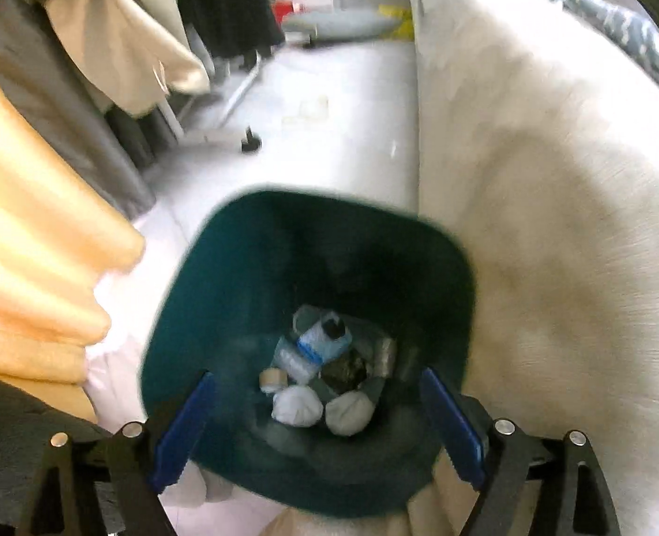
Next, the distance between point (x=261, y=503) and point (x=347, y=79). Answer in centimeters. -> approx 110.2 cm
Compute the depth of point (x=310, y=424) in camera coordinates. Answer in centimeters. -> Point (x=310, y=424) sits about 36.3 cm away.
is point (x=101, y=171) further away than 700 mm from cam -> no
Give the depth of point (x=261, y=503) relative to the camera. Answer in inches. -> Roughly 14.4 in from the viewpoint.
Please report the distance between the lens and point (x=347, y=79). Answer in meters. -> Roughly 0.775 m.
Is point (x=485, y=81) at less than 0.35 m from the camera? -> yes
